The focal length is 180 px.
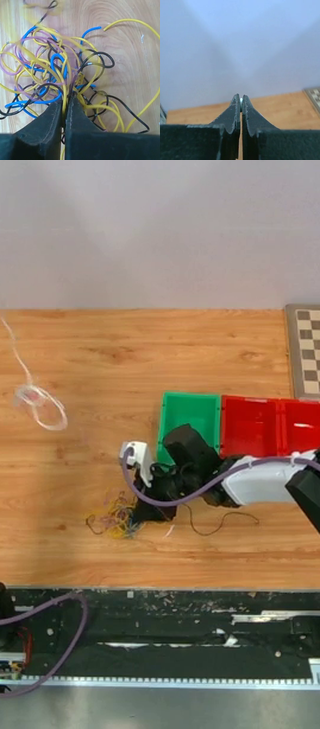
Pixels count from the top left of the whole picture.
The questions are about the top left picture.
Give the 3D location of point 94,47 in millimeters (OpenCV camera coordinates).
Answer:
(13, -28, 157)

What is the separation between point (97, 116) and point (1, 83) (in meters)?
0.102

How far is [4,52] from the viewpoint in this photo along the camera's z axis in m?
0.179

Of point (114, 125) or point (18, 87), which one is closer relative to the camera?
point (114, 125)

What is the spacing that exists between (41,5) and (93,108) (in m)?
0.112

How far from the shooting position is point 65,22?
166 mm

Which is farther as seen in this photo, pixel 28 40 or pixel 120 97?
pixel 28 40

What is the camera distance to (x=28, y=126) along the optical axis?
3.41 inches

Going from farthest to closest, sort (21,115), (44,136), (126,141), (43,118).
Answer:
1. (21,115)
2. (43,118)
3. (44,136)
4. (126,141)

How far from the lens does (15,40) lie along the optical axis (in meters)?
0.178

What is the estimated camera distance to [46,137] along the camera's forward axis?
7.1 centimetres

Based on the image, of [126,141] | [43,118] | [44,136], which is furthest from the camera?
[43,118]

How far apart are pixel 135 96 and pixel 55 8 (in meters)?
0.109

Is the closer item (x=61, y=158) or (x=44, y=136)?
(x=61, y=158)

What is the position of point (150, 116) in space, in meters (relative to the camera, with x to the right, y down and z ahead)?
(0.055, 0.028, 0.141)

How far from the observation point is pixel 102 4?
0.158 m

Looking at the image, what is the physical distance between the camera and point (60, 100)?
5.39 inches

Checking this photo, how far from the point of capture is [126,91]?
0.147 metres

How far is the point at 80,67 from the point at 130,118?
0.194 ft

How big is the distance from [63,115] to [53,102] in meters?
0.022

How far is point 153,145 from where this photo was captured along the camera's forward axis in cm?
3.2

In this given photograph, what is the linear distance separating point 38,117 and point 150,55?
0.100 m

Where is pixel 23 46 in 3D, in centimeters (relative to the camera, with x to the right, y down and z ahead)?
(-5.6, -3.3, 17.4)
